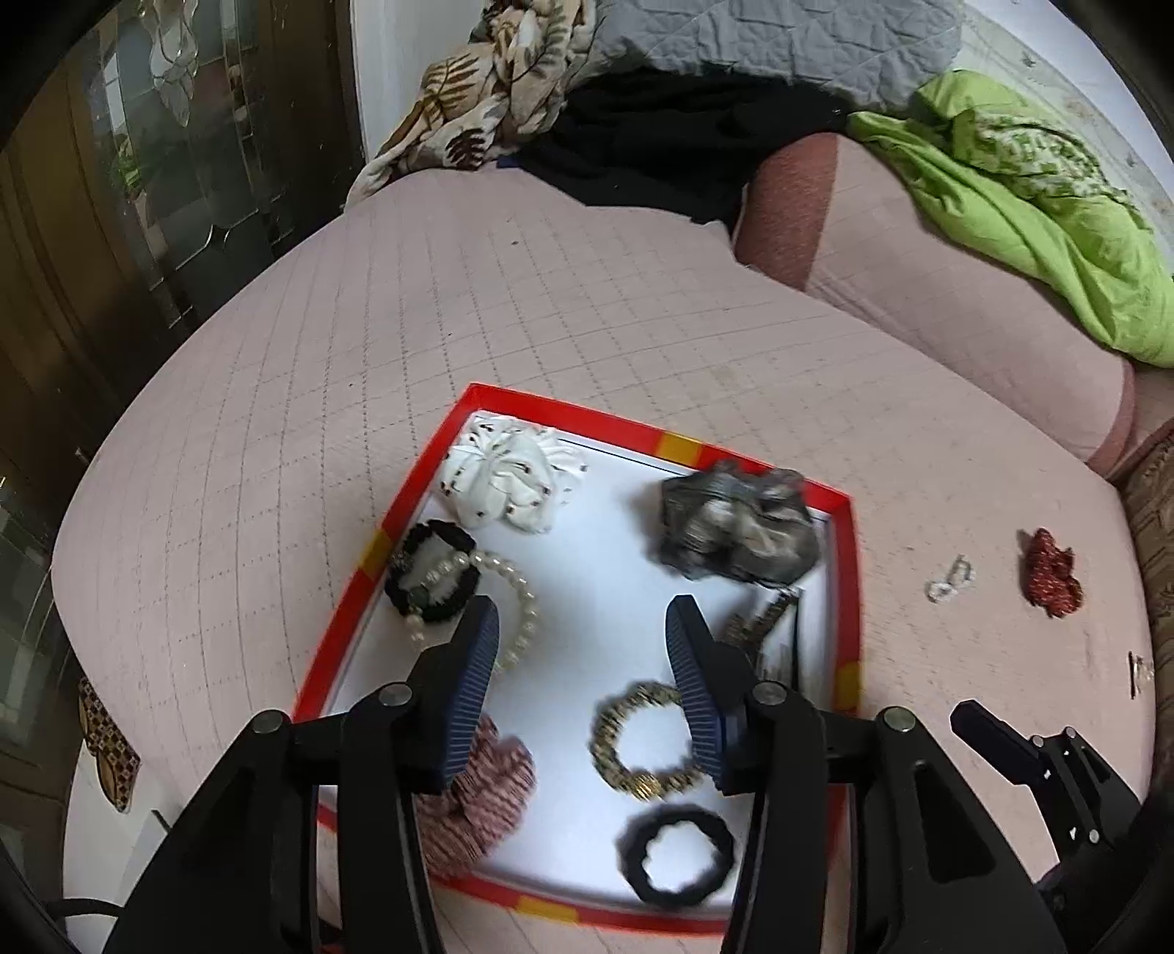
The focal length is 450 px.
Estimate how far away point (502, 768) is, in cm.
16.5
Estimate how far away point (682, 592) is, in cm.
24.2
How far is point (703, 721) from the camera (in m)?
0.077
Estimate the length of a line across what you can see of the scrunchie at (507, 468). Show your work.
Physical size ~ 6.3 cm
Edge pixels: (454, 444), (555, 506)
Size in the image = sqrt((555 - 454)**2 + (506 - 444)**2) = 119 px
